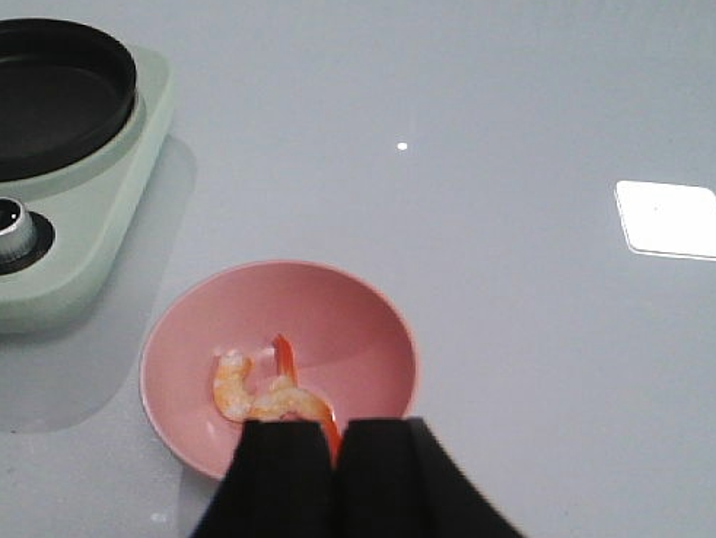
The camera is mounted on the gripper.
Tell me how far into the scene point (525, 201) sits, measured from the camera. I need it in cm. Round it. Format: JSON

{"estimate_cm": 54}

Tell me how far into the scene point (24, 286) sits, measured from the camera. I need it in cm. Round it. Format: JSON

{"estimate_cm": 37}

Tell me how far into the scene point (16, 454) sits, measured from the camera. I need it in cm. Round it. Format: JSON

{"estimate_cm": 37}

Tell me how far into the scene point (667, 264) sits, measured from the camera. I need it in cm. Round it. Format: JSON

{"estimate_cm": 50}

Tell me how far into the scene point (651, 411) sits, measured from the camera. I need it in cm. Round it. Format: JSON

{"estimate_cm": 41}

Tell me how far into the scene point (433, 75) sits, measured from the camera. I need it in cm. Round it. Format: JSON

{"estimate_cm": 65}

